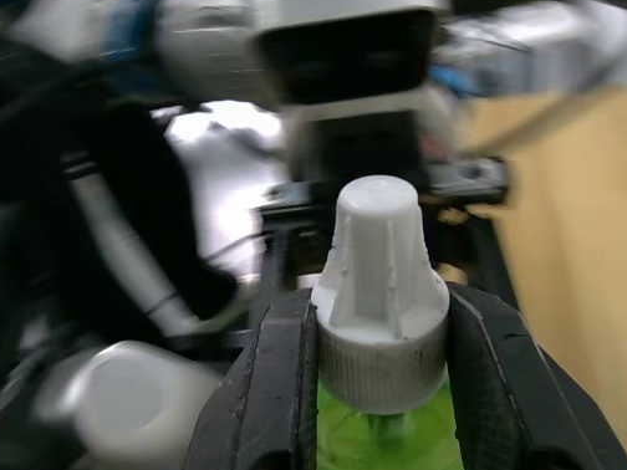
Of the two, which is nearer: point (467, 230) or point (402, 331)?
point (402, 331)

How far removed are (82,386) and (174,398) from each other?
0.061 meters

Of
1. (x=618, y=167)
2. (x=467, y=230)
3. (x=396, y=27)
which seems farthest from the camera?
(x=618, y=167)

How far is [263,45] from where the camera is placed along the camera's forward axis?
0.378ft

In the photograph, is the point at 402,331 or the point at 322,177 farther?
the point at 322,177

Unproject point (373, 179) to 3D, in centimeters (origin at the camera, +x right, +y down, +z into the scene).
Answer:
(1.2, -1.0, 9.2)

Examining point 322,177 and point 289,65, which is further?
point 322,177

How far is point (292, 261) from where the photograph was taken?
0.147m

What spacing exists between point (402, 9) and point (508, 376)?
0.079 m

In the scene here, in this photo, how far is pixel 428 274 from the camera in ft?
0.287

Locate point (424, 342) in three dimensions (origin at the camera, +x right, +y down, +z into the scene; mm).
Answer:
(19, 19, 83)

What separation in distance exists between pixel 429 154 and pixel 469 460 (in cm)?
9.4

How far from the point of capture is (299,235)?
150mm

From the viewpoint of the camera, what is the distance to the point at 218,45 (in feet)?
0.734

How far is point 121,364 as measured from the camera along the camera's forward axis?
33.6 cm

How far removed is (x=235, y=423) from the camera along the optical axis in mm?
62

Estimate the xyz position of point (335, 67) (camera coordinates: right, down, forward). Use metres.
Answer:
(0.006, -0.042, 0.124)

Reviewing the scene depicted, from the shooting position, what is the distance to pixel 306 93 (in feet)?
0.445

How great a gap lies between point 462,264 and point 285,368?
0.289ft

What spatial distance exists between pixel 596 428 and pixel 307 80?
10.4 cm

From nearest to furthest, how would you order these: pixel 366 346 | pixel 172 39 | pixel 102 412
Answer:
1. pixel 366 346
2. pixel 172 39
3. pixel 102 412

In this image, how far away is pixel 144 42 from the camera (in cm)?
24.3

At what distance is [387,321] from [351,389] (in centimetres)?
1.5
